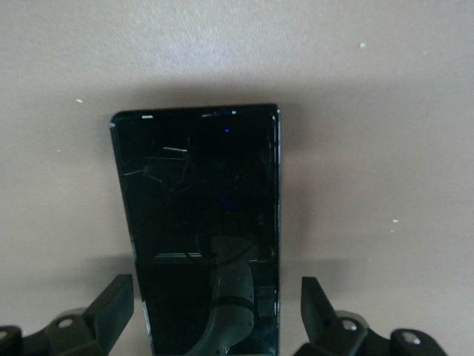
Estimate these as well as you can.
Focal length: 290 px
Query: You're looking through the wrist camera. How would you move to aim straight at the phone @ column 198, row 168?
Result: Left by 0.6 centimeters; up by 6.9 centimeters.
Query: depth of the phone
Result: 11.5 centimeters.
